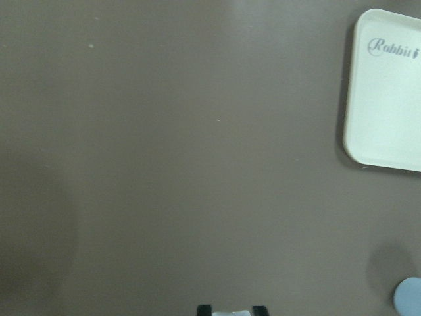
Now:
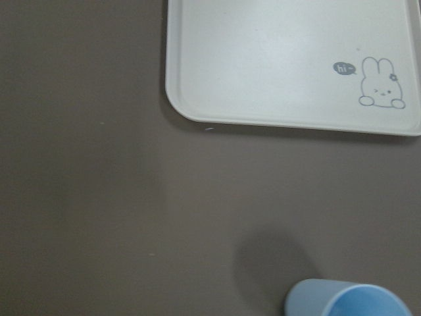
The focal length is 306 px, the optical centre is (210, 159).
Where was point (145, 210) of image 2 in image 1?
[318, 223]
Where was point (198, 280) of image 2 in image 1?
[346, 272]
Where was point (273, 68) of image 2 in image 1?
[412, 125]
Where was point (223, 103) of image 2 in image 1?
[376, 150]
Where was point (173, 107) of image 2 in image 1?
[347, 152]
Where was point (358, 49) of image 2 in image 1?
out of view
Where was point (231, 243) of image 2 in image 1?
[368, 250]
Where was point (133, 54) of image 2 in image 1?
[320, 105]
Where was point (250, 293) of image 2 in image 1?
[375, 283]
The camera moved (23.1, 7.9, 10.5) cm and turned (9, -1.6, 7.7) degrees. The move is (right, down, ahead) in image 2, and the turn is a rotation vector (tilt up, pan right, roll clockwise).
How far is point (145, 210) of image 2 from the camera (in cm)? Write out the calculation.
Same point in image 1: (318, 223)
Lens distortion: small
With the camera's turn undone = (318, 223) rotated by (-9, 1.6, -7.7) degrees = (344, 259)
Shift in x = 344 - 145 = 199 px
Pixels from centre = 344 - 210 = 134 px
Depth = (focal length * move right - pixels from centre * move ahead) / shift = (306 * 23.1 - 134 * 10.5) / 199 = (7068.6 - 1407) / 199 = 5661.6 / 199 = 28.5 cm
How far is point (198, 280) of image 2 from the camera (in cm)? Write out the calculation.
Same point in image 1: (346, 272)
Lens distortion: small
With the camera's turn undone = (346, 272) rotated by (-9, 1.6, -7.7) degrees = (385, 310)
Shift in x = 385 - 198 = 187 px
Pixels from centre = 385 - 210 = 175 px
Depth = (focal length * move right - pixels from centre * move ahead) / shift = (306 * 23.1 - 175 * 10.5) / 187 = (7068.6 - 1837.5) / 187 = 5231.1 / 187 = 28.0 cm
